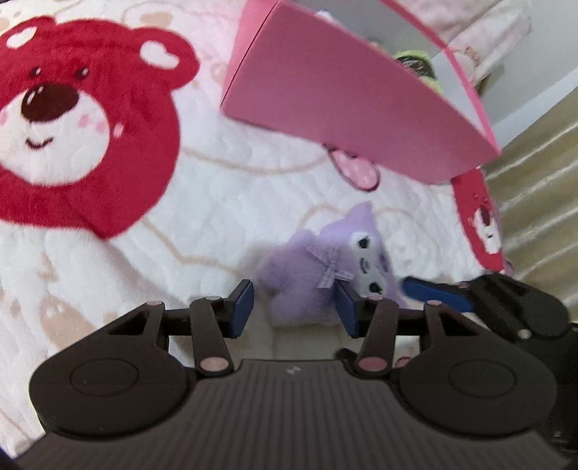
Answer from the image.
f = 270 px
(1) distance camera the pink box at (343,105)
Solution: 0.190 m
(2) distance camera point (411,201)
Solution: 0.286 m
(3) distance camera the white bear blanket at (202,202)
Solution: 0.169 m
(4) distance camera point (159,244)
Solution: 0.147 m
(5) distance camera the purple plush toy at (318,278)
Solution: 0.158 m
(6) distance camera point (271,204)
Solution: 0.195 m
